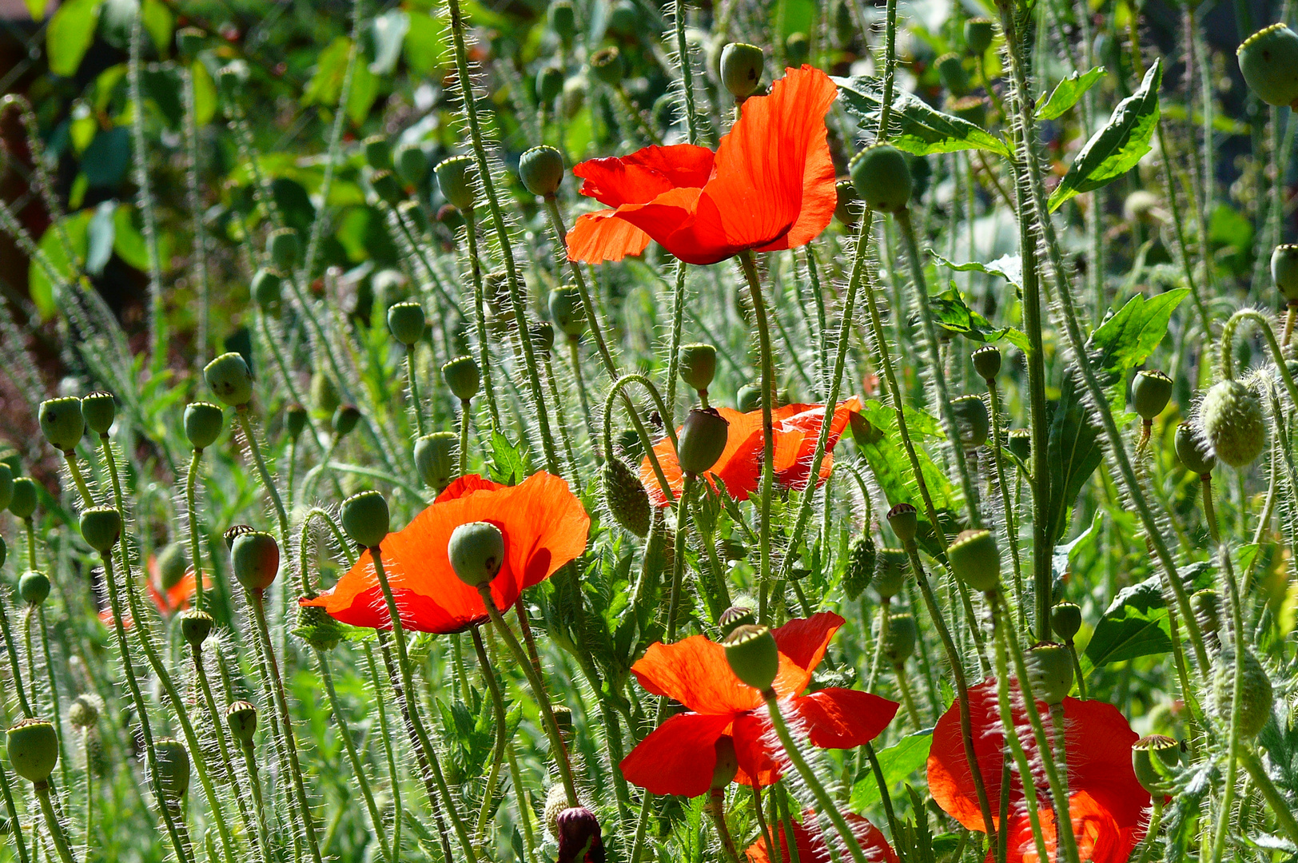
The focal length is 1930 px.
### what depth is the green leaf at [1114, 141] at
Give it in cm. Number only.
51.4

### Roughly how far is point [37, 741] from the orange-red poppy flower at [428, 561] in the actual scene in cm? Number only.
12.3

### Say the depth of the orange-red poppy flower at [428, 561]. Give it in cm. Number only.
51.4

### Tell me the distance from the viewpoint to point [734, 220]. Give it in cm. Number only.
52.3

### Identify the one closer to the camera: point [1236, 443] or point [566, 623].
point [1236, 443]

